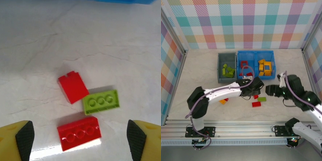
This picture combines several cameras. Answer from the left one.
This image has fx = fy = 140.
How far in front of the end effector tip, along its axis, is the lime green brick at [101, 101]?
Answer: Around 13 cm to go.
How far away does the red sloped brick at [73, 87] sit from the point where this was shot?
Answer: It's 21 cm away.
